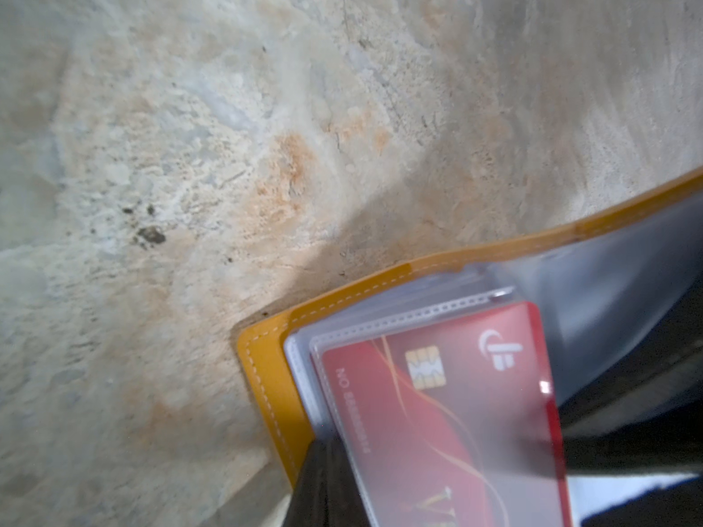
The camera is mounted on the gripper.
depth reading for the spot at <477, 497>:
3.2 inches.
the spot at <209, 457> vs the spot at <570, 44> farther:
The spot at <570, 44>.
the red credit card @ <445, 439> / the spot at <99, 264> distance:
3.8 inches.
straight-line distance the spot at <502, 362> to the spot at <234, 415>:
2.9 inches.
